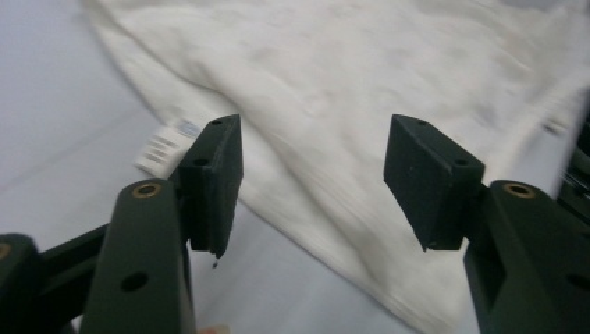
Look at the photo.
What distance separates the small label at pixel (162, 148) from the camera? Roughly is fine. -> 14 centimetres
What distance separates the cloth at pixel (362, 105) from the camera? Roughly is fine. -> 18 centimetres
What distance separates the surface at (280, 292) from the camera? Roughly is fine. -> 13 centimetres
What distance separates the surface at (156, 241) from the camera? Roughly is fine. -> 6 centimetres
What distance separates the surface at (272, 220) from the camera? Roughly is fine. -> 14 centimetres
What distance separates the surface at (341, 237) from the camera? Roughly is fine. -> 15 centimetres
